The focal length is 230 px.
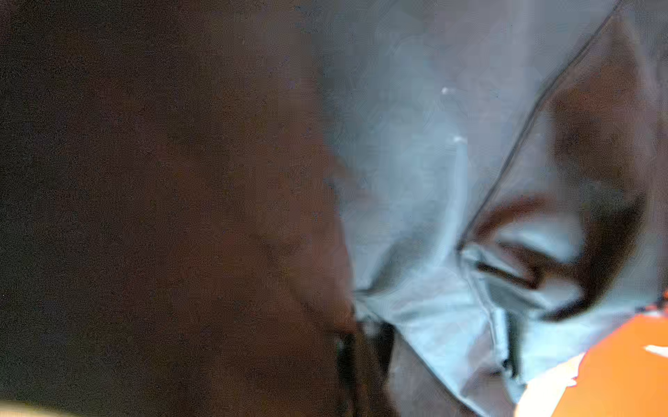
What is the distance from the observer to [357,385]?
65 mm

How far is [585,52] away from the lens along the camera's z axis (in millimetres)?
132

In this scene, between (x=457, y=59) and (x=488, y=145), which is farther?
(x=488, y=145)

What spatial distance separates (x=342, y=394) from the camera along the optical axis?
0.066 m

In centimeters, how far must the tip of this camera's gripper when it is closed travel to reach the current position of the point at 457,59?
12.0

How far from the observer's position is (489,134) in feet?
0.389

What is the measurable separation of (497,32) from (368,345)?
13.4 centimetres

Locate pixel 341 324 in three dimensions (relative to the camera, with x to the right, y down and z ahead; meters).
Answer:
(0.002, 0.049, 0.102)

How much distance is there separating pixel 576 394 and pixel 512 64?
76.4 cm

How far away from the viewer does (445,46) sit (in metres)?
0.096

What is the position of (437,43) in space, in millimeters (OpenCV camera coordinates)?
(41, -60, 94)

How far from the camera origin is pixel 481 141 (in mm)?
117

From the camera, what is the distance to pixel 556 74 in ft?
0.427

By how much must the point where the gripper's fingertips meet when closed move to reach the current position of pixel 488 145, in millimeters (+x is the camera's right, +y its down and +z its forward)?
(79, -78, 26)

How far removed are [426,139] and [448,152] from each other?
14 mm

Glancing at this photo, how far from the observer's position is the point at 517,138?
13.1 cm

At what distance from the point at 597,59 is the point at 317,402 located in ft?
0.692

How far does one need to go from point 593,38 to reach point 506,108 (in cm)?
7.0

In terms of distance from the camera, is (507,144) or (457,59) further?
(507,144)

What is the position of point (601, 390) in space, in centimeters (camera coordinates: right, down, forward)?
(57.9, 38.7, 51.2)

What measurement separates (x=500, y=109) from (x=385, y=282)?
0.103 meters

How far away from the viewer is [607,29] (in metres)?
0.132
